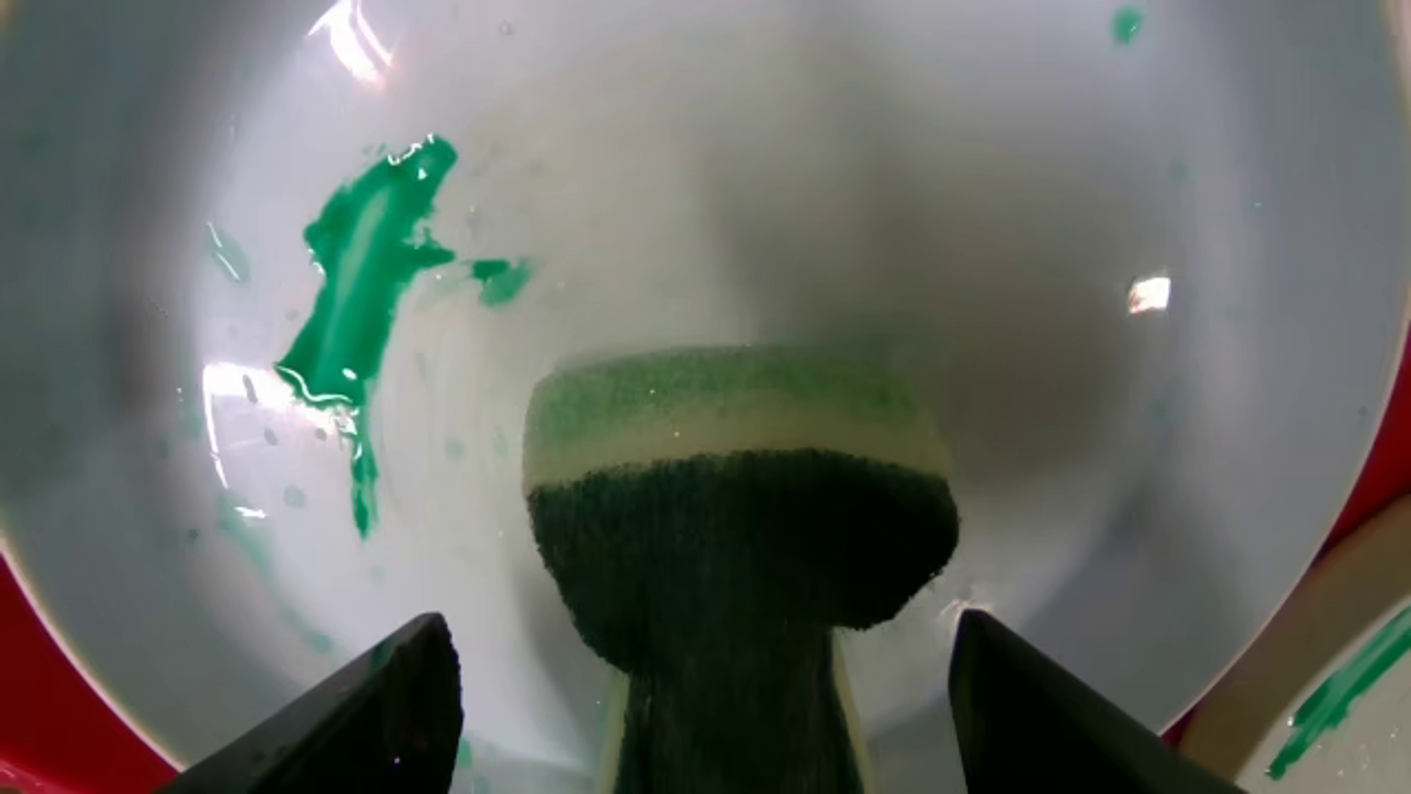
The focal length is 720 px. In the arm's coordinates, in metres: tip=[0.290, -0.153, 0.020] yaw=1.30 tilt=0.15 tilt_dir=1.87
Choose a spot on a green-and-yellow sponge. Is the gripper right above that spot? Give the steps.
Green-and-yellow sponge: at (739, 508)
Where the gripper would land: (699, 653)
Gap right in the image ≈ 0.003 m
Gap up in the image ≈ 0.027 m
Image right, in the arm's axes = (cos(yaw), sin(yaw)) = (cos(1.30), sin(1.30)) = (0.267, 0.964)
Image up, in the arm's axes = (-sin(yaw), cos(yaw)) = (-0.964, 0.267)
Move = gap right * image right + gap up * image up = 0.003 * (0.267, 0.964) + 0.027 * (-0.964, 0.267) = (-0.025, 0.010) m
New position = tip + move = (0.290, -0.153) + (-0.025, 0.010) = (0.265, -0.143) m
Distance to move = sqrt((-0.025)^2 + 0.010^2) = 0.027 m
Lined up (within 0.02 m)? 0.027 >= 0.02, so no
